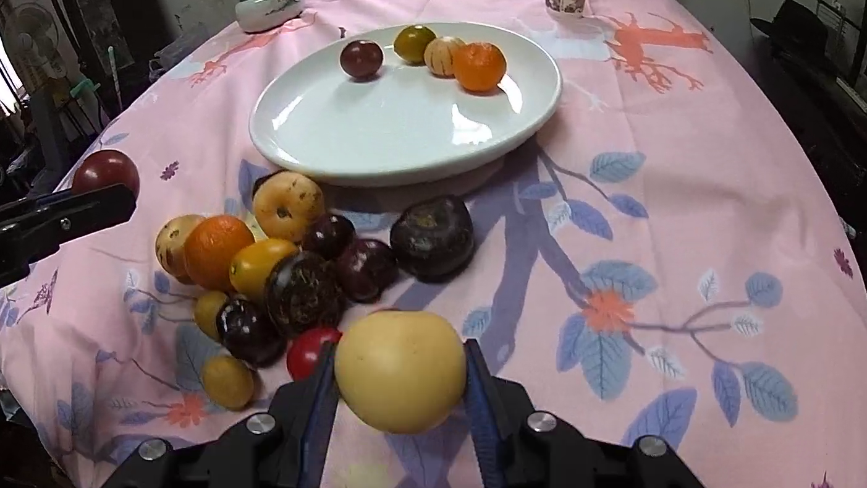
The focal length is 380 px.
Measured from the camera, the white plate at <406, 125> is 11.1in away.
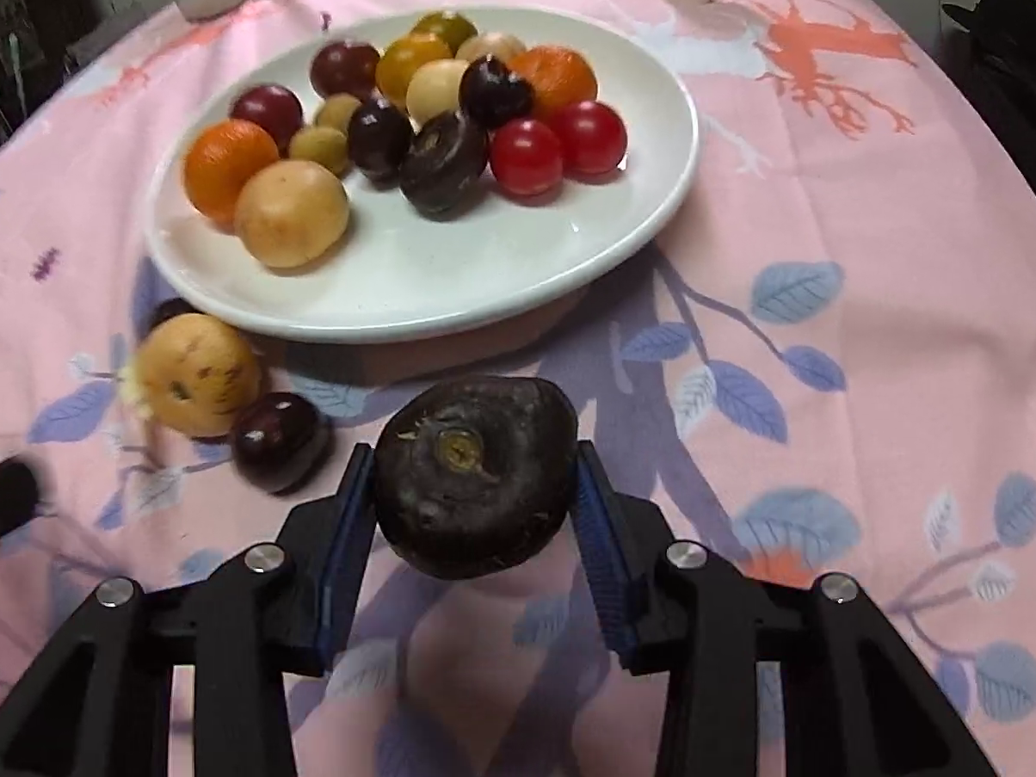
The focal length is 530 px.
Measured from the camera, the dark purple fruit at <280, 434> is 5.6in away.
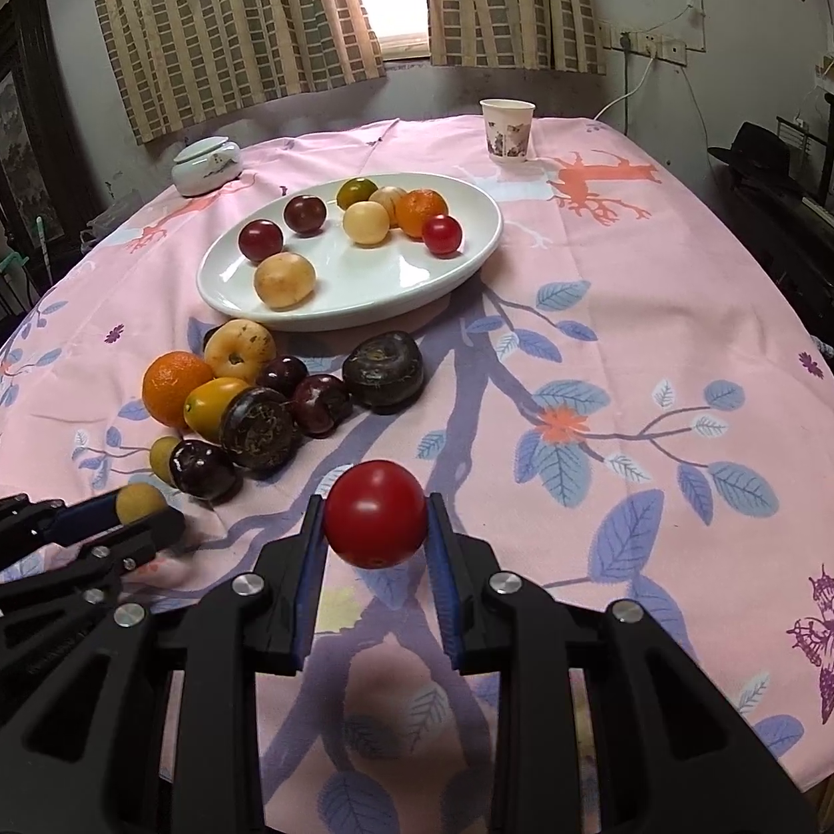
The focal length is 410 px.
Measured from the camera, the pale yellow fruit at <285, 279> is 10.8in away.
